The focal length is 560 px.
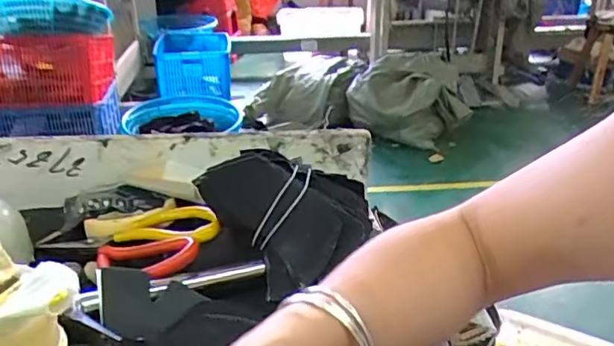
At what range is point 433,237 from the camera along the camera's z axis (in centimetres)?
34.5

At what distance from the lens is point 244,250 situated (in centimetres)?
49.9

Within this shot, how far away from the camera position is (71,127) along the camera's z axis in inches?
103.13

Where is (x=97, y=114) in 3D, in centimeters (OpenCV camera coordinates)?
(-93.6, -26.1, 247.9)

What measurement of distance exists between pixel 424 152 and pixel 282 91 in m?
0.78

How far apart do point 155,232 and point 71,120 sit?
91.48 inches

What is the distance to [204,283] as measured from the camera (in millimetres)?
462

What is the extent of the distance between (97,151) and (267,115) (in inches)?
84.73

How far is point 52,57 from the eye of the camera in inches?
101.36

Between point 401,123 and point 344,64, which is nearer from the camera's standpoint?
point 401,123

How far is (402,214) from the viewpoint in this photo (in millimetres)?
2019

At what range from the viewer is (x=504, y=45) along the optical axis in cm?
267.2

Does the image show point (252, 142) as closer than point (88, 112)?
Yes

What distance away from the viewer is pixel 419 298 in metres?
0.33

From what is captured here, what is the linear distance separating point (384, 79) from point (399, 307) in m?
2.09

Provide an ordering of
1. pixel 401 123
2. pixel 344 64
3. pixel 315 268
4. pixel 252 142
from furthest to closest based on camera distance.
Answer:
pixel 344 64 > pixel 401 123 > pixel 252 142 > pixel 315 268

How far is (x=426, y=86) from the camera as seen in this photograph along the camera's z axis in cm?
227.6

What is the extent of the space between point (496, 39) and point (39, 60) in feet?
7.08

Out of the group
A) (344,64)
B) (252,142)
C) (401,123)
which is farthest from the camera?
(344,64)

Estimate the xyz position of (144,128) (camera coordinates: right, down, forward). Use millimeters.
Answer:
(-729, -198, 2487)

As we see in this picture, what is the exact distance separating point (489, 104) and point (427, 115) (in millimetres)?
553

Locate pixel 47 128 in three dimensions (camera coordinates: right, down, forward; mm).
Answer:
(-1244, -212, 2661)

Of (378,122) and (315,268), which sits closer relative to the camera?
(315,268)
